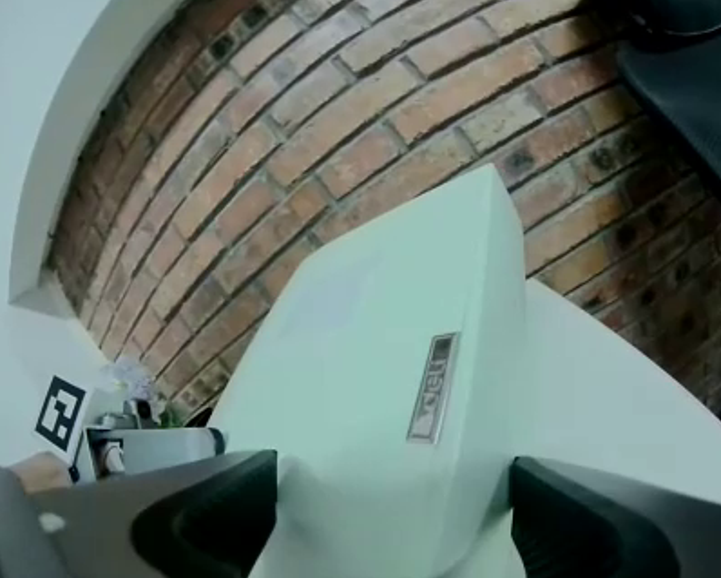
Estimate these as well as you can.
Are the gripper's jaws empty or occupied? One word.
Occupied
Say which is more distant from the camera: the spot at (x=386, y=354) or the point at (x=531, y=144).
The point at (x=531, y=144)
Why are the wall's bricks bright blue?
The bricks aren't blue; they are reddish-brown and tan.
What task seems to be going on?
Gripping a pale, boxy object
